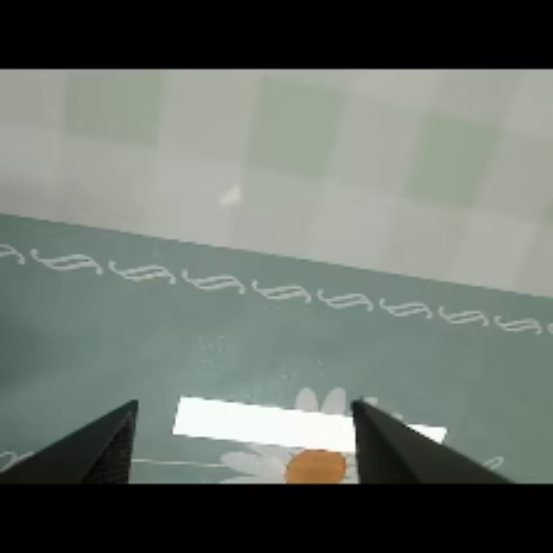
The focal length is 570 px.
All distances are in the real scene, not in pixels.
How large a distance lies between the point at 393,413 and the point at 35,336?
210mm

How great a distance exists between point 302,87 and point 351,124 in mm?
30

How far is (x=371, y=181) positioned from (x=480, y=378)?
0.147 meters

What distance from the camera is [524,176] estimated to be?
0.955ft

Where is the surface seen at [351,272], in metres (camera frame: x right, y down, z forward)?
(0.059, -0.019, 0.298)

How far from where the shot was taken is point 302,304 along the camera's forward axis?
30.2cm

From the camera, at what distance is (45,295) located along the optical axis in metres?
0.278

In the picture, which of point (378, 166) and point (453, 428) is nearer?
point (378, 166)

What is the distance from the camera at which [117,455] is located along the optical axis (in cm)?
16.9

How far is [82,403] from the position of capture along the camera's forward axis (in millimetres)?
307

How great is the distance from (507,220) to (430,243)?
0.043 m

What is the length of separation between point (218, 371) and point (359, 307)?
3.33 inches

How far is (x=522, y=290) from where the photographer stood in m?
0.321

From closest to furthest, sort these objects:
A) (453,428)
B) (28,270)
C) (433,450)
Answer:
(433,450), (28,270), (453,428)

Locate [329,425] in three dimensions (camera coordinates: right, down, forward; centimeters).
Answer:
(5.4, 7.1, 34.0)

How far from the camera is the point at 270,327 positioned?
1.000 feet

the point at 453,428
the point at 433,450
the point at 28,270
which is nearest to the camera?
the point at 433,450

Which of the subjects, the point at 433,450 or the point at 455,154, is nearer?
the point at 433,450

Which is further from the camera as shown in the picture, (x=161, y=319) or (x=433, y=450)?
(x=161, y=319)

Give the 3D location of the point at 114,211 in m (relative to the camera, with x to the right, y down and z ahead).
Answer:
(-0.059, -0.046, 0.266)

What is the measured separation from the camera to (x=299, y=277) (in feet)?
0.967

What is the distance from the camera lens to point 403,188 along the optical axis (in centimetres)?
28.3
